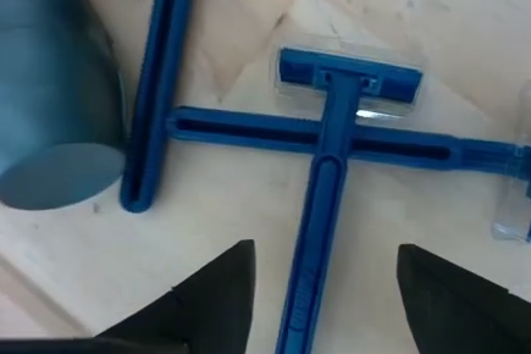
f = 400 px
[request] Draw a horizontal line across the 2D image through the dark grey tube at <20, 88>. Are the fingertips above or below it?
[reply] below
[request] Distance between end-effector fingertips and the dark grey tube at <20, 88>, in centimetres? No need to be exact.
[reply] approx. 10 centimetres
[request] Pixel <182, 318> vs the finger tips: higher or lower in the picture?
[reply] lower
